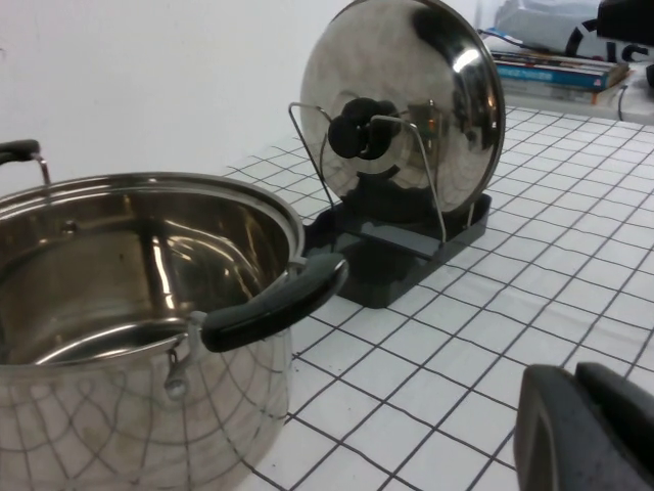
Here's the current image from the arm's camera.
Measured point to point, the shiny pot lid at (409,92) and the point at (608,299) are 24.9 centimeters apart.
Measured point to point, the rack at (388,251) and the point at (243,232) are 18.6 centimeters apart.
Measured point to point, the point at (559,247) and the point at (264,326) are 46.1 centimeters apart.
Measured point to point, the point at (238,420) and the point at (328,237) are 28.7 centimeters apart.
